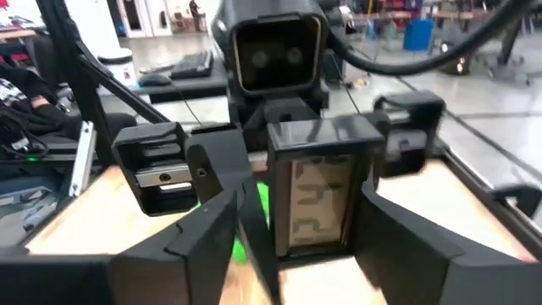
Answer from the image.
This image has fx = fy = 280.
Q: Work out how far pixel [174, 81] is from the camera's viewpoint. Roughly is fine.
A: The camera is 104 centimetres from pixel [174, 81].
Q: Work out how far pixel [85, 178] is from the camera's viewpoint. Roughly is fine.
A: The camera is 55 centimetres from pixel [85, 178].
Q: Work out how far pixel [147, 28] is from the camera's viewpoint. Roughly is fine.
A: The camera is 513 centimetres from pixel [147, 28].
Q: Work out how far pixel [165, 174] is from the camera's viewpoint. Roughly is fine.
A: The camera is 16 centimetres from pixel [165, 174].
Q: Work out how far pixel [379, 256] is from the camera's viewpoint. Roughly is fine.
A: The camera is 9 centimetres from pixel [379, 256].
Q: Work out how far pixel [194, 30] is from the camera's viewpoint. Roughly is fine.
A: The camera is 531 centimetres from pixel [194, 30].
